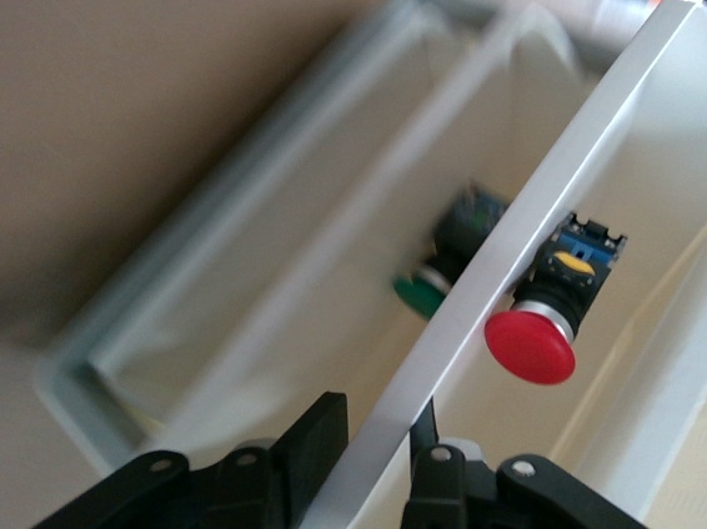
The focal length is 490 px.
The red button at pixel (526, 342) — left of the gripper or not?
Nope.

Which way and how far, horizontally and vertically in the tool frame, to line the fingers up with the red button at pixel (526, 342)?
Right 5.6 cm; up 2.1 cm.

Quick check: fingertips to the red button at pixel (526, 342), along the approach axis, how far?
1.8 cm.

